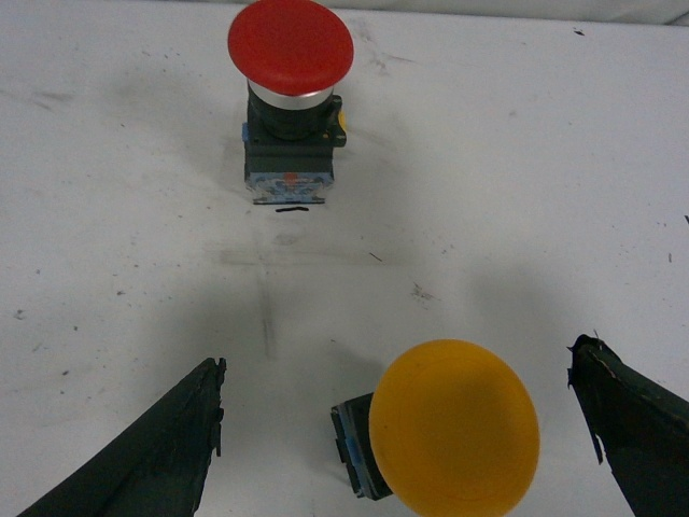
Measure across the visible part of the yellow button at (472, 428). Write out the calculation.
Physical span: about 3.7 cm
Opposite edges: (369, 428), (538, 428)
Span in pixels = 538 - 369 = 169 px
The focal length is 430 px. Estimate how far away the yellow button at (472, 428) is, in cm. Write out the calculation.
Distance from the camera = focal length * physical span / span in pixels = 430 * 3.7 / 169 = 9.4 cm
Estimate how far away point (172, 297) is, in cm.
16.8
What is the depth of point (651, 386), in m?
0.08
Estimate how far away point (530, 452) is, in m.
0.09
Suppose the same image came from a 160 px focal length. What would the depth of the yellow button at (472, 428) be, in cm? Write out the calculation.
Distance from the camera = focal length * physical span / span in pixels = 160 * 3.7 / 169 = 3.5 cm
